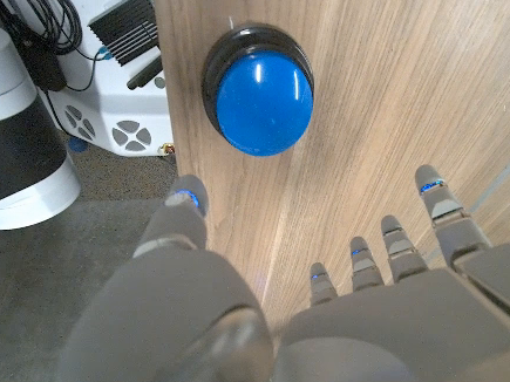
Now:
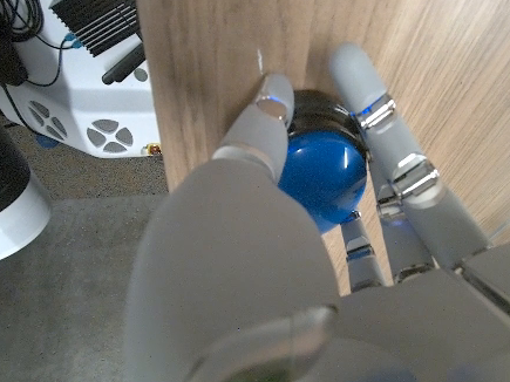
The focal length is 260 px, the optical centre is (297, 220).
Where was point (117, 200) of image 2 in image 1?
[135, 203]
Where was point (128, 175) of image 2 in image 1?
[146, 179]
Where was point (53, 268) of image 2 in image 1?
[75, 261]
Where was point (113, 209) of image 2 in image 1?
[130, 210]
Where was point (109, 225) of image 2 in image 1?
[127, 225]
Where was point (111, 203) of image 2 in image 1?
[130, 205]
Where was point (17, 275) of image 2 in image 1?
[43, 266]
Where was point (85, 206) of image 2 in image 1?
[105, 208]
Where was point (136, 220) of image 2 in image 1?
[151, 221]
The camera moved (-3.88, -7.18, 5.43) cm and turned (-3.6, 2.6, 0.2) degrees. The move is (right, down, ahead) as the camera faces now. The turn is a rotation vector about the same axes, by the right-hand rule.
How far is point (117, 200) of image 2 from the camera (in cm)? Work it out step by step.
In image 1: (135, 203)
Lens distortion: small
Corrected for the turn = (135, 203) rotated by (3.6, -2.6, -0.2) degrees = (117, 186)
Parallax in y = 186 - 200 = -14 px
Pixels from centre = 186 - 220 = -34 px
Depth = (focal length * move down - pixels from centre * move ahead) / parallax = (260 * (-7.18) - (-34) * 5.43) / (-14) = (-1866.8 - (-184.62)) / (-14) = -1682.18 / (-14) = 120.2 cm
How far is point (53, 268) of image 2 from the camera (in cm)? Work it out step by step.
In image 1: (75, 261)
Lens distortion: small
Corrected for the turn = (75, 261) rotated by (3.6, -2.6, -0.2) degrees = (56, 247)
Parallax in y = 247 - 268 = -21 px
Pixels from centre = 247 - 220 = 27 px
Depth = (focal length * move down - pixels from centre * move ahead) / parallax = (260 * (-7.18) - 27 * 5.43) / (-21) = (-1866.8 - 146.61) / (-21) = -2013.41 / (-21) = 95.9 cm
